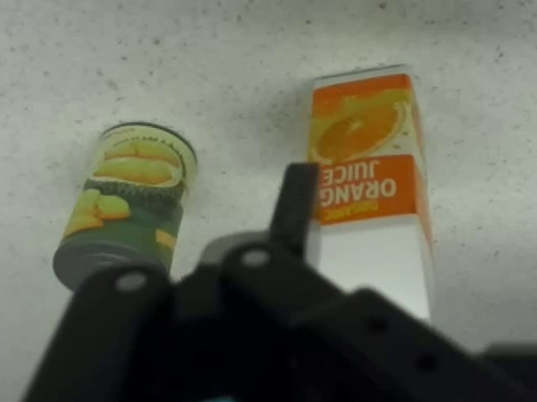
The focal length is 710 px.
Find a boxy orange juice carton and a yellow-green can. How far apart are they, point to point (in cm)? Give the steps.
Boxy orange juice carton: pixel (365, 136), depth ≈ 25.0 cm
Yellow-green can: pixel (124, 220), depth ≈ 26.6 cm
Offset across the image ≈ 9.6 cm
Depth offset = 26.6 - 25.0 = 1.6 cm
Straight-line distance = sqrt(offset across the image^2 + depth offset^2) = sqrt(9.6^2 + 1.6^2) = 9.7 cm
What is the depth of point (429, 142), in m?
0.308
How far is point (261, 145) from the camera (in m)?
0.310
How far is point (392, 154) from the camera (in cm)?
24.2
